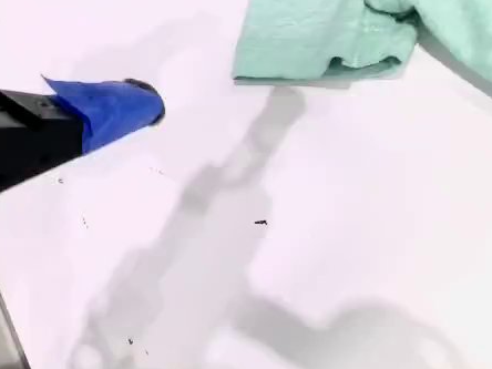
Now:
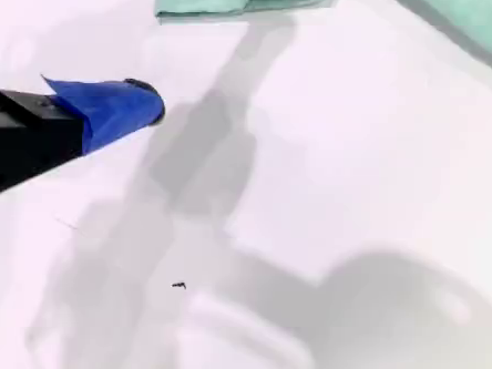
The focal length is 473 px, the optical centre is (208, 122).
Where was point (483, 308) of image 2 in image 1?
out of view
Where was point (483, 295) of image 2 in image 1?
out of view
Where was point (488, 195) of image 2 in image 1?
out of view
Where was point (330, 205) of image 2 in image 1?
[404, 147]
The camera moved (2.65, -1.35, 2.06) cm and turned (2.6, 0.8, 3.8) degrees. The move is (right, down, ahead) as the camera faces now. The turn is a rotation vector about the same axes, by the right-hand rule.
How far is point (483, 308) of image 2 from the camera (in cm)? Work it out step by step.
Match in image 1: out of view, so can't triangulate
Estimated depth: about 10.6 cm
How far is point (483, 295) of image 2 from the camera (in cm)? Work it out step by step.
Match in image 1: out of view, so can't triangulate
Estimated depth: about 10.7 cm
